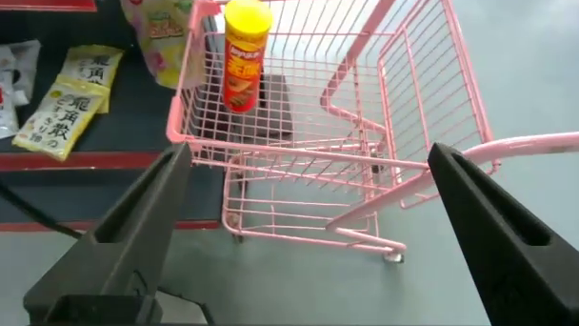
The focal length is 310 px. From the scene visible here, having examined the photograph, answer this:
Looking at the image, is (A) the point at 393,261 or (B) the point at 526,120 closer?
(A) the point at 393,261

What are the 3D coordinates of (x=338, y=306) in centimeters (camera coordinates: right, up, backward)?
(16.0, -47.6, -104.3)

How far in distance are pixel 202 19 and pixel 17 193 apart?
0.92 m

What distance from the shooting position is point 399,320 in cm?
104.2

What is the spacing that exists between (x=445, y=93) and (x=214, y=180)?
107.6 cm

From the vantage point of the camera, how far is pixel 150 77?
0.74m

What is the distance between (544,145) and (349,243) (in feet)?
2.38

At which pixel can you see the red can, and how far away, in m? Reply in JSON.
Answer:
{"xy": [246, 53], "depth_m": 0.469}

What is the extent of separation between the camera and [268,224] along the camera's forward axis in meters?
1.09

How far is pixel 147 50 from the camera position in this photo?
679mm

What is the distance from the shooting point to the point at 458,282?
1109mm

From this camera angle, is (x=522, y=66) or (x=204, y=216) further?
(x=522, y=66)

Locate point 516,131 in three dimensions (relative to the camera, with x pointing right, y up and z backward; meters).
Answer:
(0.990, 0.139, -1.388)

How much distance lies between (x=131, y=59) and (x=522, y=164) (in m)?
1.48

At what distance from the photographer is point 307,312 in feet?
3.37

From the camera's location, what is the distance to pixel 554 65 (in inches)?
60.28

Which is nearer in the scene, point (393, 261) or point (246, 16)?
point (246, 16)

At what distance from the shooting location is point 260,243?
3.600 feet
